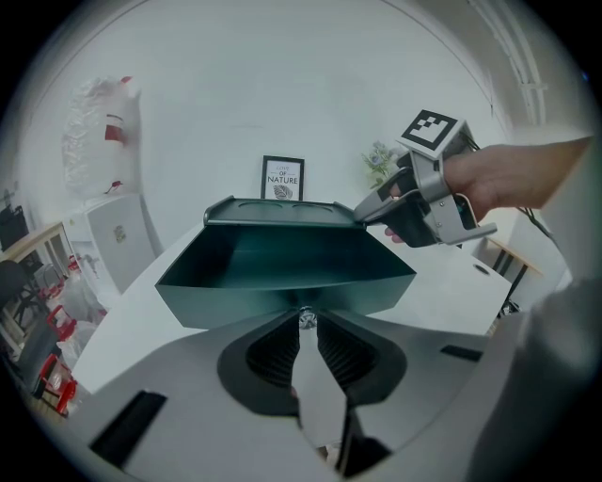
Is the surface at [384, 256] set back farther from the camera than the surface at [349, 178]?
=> No.
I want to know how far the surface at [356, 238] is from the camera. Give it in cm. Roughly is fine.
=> 23 cm.
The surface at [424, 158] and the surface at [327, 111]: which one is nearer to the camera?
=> The surface at [424, 158].
